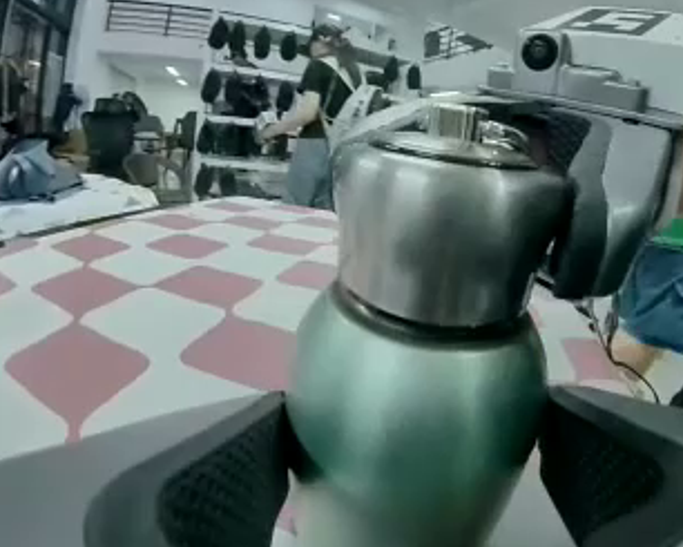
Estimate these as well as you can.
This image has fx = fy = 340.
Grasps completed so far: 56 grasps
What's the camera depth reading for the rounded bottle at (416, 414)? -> 8.1 cm
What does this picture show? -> A gripper is around a green bottle with a silver metal top, at a table with a red and white checkered pattern.
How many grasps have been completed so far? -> 56 grasps
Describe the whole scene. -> In the foreground, dark gripper fingers sit on either side of a metallic green and silver bottle, with another piece of robotic equipment close behind it on the right. A table with a pinkish-red and white pattern stretches away behind them. In the background, a person in a cap and dark top stands near white shelves holding dark items.
